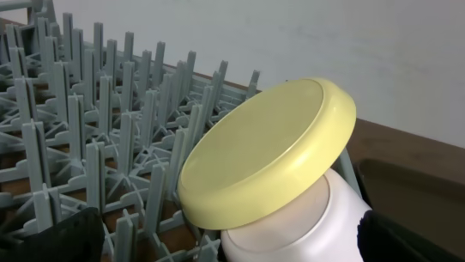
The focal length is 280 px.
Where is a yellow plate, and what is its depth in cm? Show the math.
Pixel: (273, 146)
Opposite edges: (185, 213), (345, 92)
Apparent size = √((345 - 185)² + (213 - 92)²) = 201 px
Real size ≈ 16.0 cm
Depth = focal length × real size / apparent size = 280 × 16.0 / 201 = 22.3 cm
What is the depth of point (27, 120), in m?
0.279
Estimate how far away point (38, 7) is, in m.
0.451
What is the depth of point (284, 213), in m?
0.179
